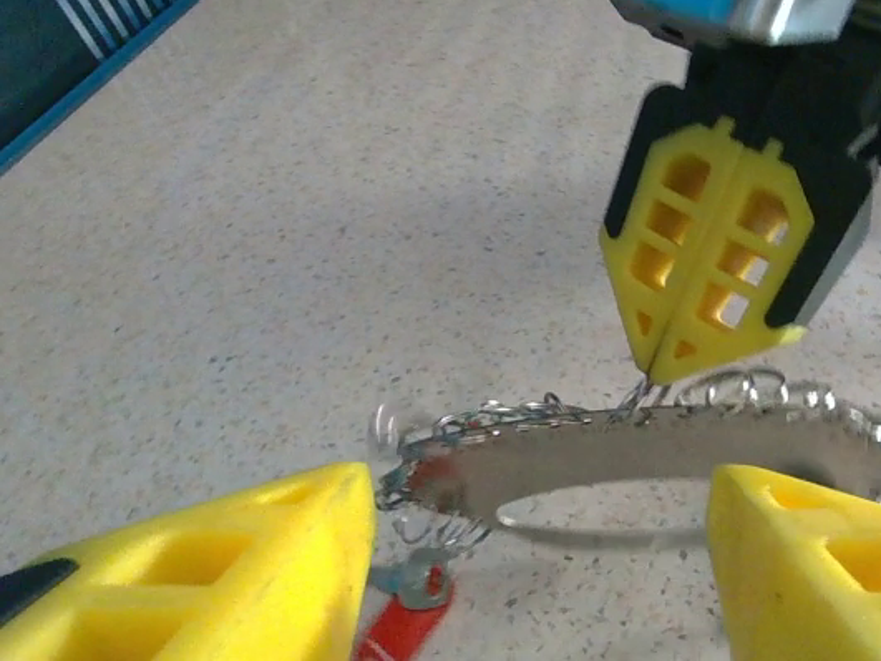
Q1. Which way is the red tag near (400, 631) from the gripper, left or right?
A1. Confirmed: left.

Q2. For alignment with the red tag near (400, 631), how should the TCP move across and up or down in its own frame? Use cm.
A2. It's 6 centimetres to the left and 18 centimetres down.

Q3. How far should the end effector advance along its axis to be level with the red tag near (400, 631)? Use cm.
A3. Something like 9 centimetres.

